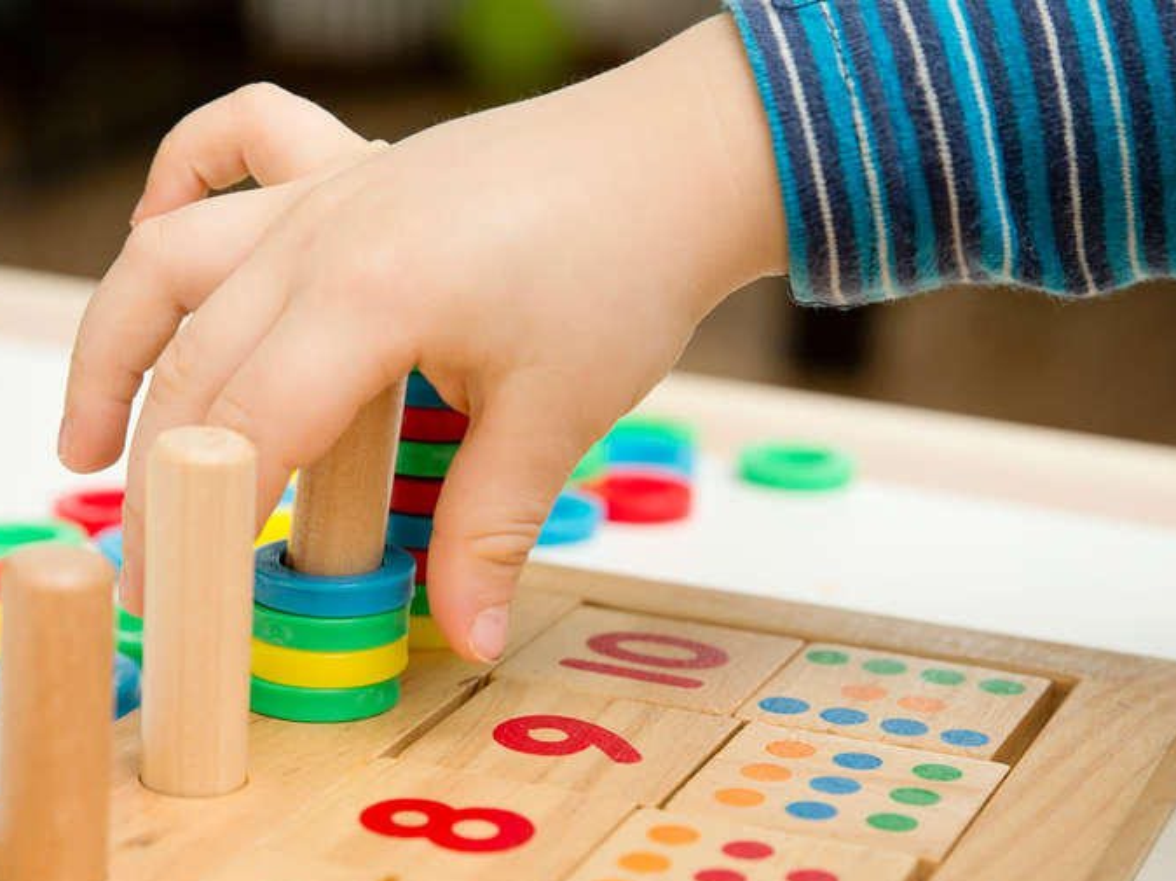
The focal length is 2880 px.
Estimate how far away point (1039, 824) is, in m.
0.433
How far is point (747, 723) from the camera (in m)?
0.471
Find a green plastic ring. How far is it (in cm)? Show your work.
Location: (328, 630)
Edges: (252, 628), (405, 630)
Size in pixels = √((405 − 252)² + (630 − 628)²) = 153 px
True size ≈ 2.5 cm
Depth = focal length × true size / size in pixels = 2880 × 2.5 / 153 = 47.1 cm
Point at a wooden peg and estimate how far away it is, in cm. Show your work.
Location: (198, 613)
Edges: (191, 794), (205, 428)
Size in pixels = √((205 − 191)² + (794 − 428)²) = 366 px
True size ≈ 5.4 cm
Depth = focal length × true size / size in pixels = 2880 × 5.4 / 366 = 42.5 cm
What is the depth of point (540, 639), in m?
0.508
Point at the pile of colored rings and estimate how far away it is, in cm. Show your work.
Location: (328, 639)
Edges: (255, 710), (410, 557)
Size in pixels = √((410 − 255)² + (710 − 557)²) = 218 px
True size ≈ 3.5 cm
Depth = focal length × true size / size in pixels = 2880 × 3.5 / 218 = 46.2 cm
